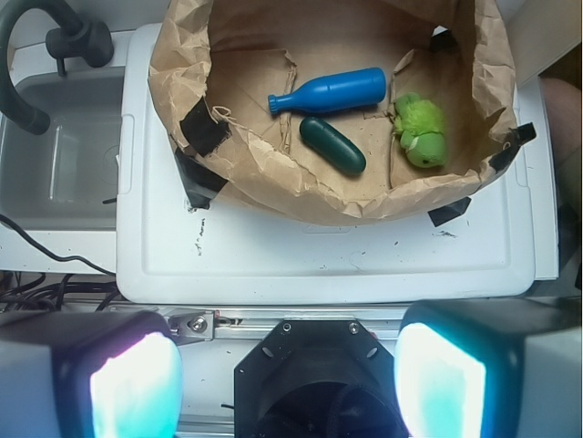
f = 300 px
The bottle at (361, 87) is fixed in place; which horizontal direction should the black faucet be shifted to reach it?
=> right
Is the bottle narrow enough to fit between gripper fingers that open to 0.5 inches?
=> no
